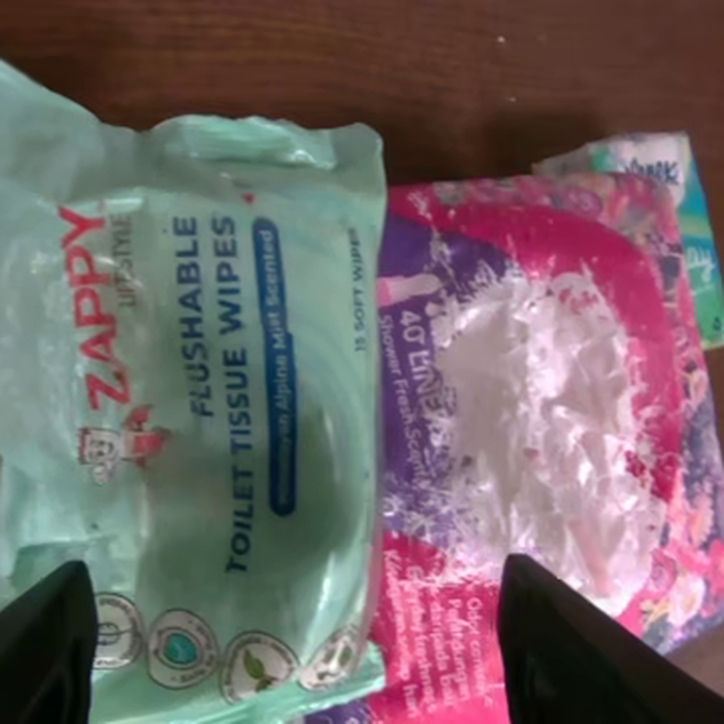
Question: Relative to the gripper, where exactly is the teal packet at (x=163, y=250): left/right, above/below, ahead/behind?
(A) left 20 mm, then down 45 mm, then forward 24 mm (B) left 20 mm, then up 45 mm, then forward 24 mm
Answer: B

